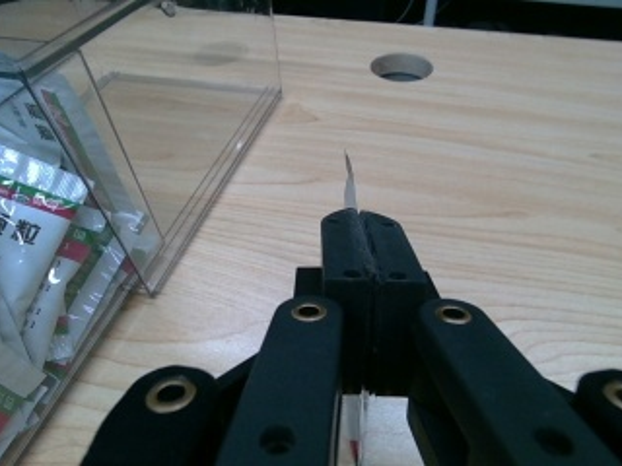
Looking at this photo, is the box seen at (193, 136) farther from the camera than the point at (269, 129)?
no

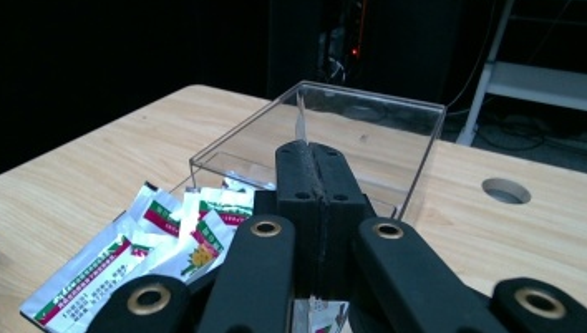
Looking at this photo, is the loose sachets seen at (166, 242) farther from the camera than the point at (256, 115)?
no

